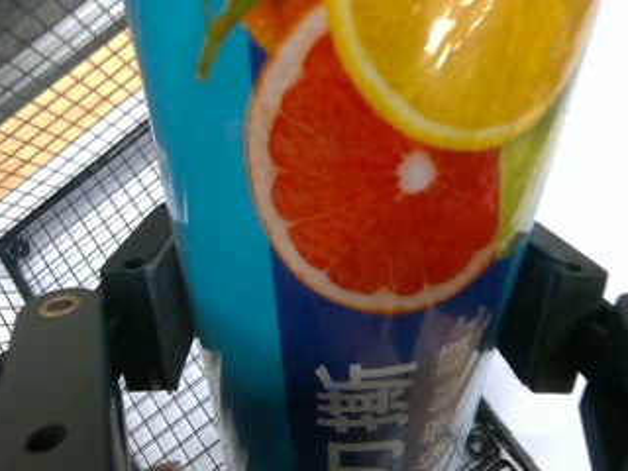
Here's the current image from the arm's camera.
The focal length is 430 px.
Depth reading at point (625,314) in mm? Approximately 70 millimetres.
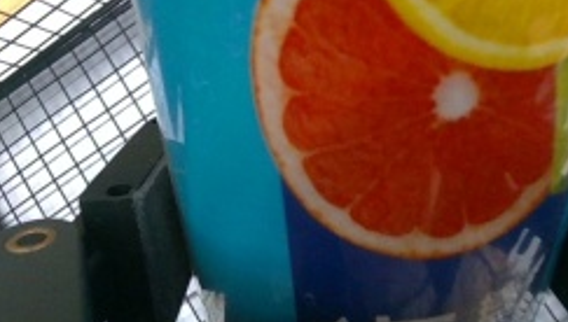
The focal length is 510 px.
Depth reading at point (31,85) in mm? Approximately 241 millimetres.
